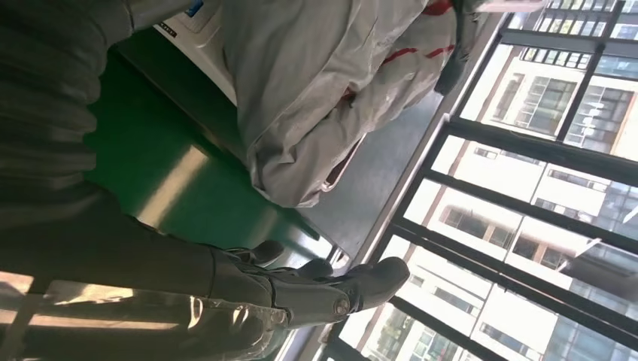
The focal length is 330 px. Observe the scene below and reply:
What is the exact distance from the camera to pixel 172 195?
0.34 metres

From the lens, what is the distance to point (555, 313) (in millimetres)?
2366

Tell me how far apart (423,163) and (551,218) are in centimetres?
112.8

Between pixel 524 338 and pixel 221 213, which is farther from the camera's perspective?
pixel 524 338

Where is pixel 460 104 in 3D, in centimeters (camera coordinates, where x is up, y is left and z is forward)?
(77.7, -136.8, 310.4)

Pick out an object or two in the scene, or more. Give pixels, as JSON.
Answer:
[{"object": "bag", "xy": [316, 98]}]

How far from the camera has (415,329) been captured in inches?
102.69

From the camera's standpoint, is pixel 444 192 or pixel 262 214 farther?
pixel 444 192

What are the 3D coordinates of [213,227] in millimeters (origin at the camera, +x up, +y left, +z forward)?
(-53, 130, 401)

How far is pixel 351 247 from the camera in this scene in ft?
2.33

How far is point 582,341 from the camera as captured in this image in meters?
2.24

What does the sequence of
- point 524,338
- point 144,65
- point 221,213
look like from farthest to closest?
1. point 524,338
2. point 221,213
3. point 144,65

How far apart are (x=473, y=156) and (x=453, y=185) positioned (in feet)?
1.11

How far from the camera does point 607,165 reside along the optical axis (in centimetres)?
253.6

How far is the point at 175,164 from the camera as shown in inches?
13.12

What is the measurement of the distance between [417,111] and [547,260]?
248.0cm

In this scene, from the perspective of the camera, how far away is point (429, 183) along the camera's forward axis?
307.7 cm

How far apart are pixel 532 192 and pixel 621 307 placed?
0.98 m
